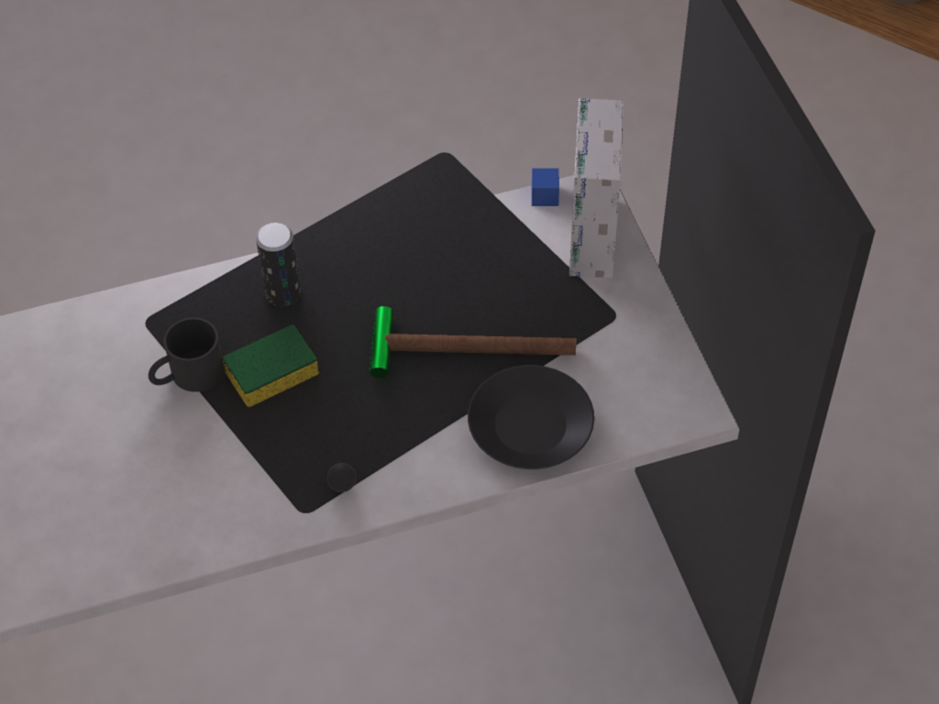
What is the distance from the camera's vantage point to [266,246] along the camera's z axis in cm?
248.6

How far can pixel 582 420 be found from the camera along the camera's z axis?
8.017 feet

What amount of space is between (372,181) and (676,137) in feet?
4.517

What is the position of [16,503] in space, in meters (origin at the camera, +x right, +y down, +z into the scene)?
(-0.616, 0.207, 2.392)

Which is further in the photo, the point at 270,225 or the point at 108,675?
the point at 108,675

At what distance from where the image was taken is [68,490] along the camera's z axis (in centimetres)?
240.3

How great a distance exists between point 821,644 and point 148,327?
1.465 meters

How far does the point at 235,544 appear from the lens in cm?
234.8

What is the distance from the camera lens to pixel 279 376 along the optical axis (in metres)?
2.468

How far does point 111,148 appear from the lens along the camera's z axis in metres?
4.087

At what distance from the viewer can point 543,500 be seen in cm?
349.4

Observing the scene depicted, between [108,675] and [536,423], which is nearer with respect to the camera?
[536,423]

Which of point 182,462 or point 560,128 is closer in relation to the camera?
point 182,462

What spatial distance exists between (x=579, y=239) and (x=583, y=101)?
199mm

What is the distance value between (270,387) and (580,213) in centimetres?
50.4

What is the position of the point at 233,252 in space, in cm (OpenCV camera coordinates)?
(-52.3, -22.0, 389.2)

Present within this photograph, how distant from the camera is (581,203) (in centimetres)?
248.7
